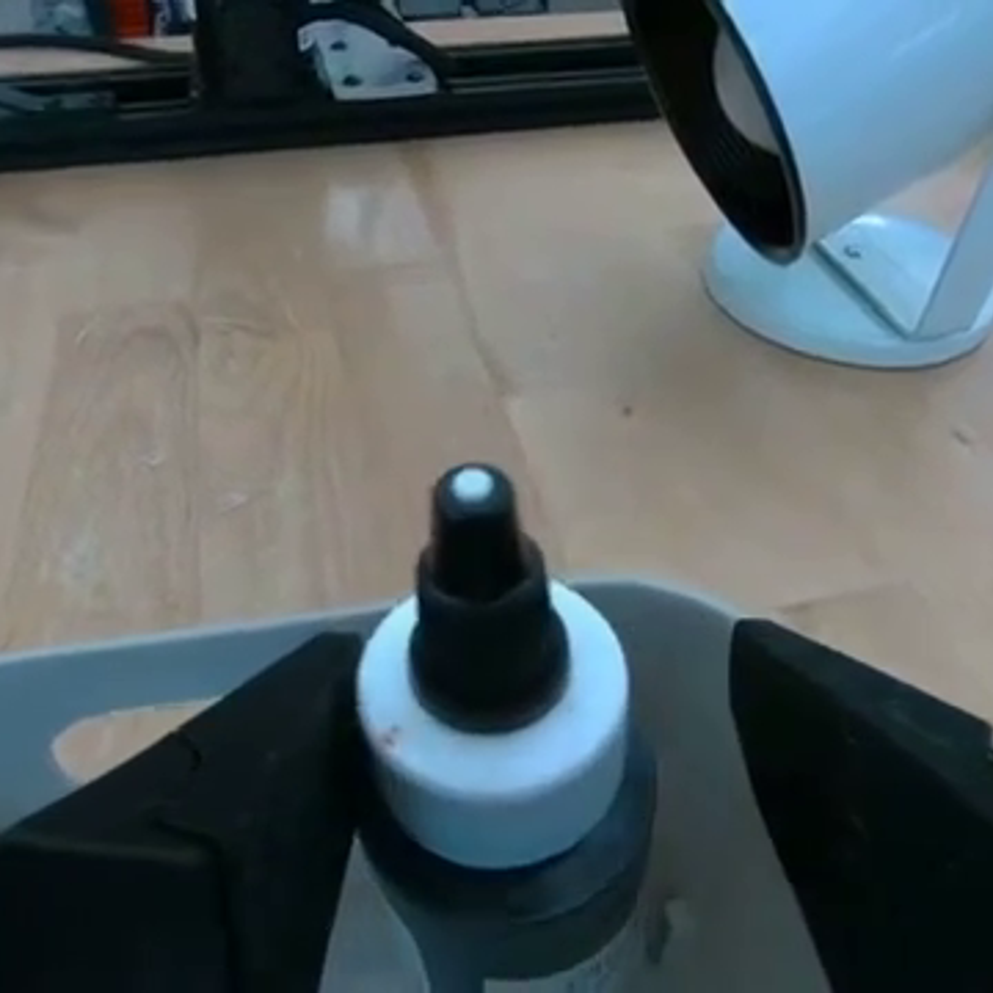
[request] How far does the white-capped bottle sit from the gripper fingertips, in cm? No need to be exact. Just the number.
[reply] 3
